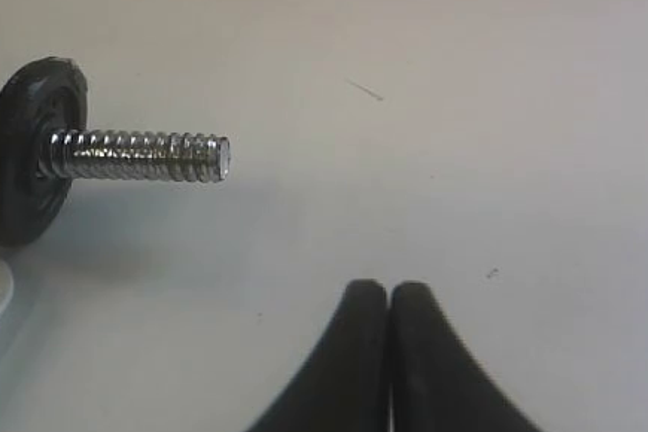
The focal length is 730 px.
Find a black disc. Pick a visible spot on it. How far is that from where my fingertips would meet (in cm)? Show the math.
Where the fingertips would meet: pixel (391, 344), depth ≈ 12.0 cm
Black disc: pixel (17, 201), depth ≈ 30.8 cm
Forward = object depth − fingertip depth = 30.8 − 12.0 = 18.8 cm
Right of the fingertips ≈ -15.3 cm
Down from the fingertips ≈ -0.7 cm
Distance = √(forward² + right² + down²) = √(18.8² + (-15.3)² + (-0.7)²) = 24.2 cm
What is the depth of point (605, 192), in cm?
37.2
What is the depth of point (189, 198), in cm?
37.0
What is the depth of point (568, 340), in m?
0.295
